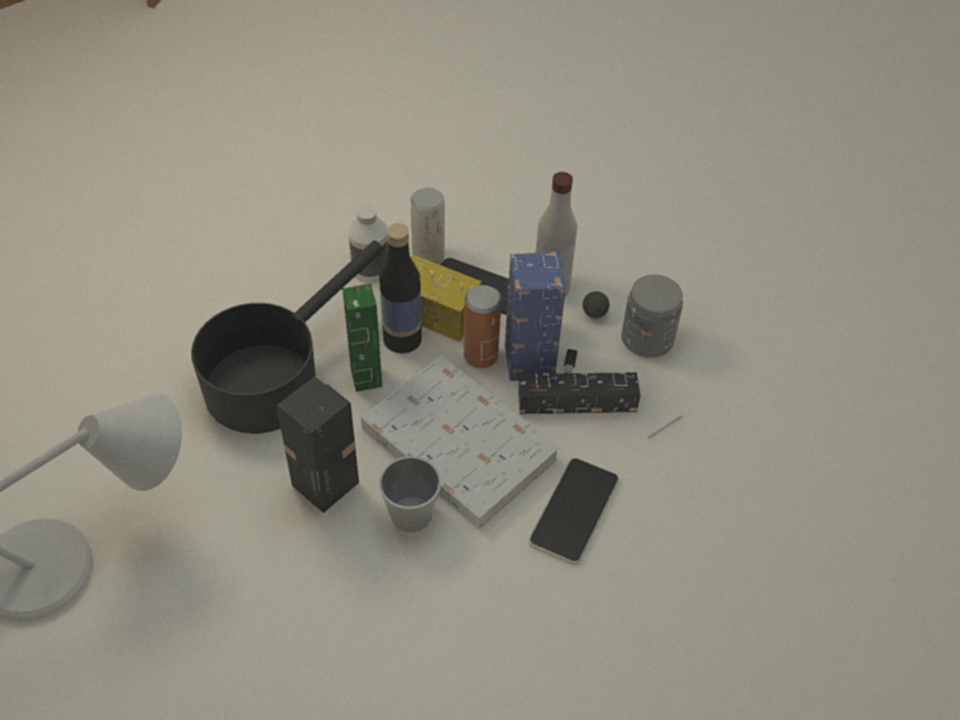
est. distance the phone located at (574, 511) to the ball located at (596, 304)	0.36 m
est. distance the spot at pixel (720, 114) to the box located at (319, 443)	1.09 m
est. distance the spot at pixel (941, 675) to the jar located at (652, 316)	0.61 m
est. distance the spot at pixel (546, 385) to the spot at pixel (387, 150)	0.61 m
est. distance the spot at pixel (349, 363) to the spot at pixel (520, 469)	0.33 m
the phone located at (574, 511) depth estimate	1.56 m
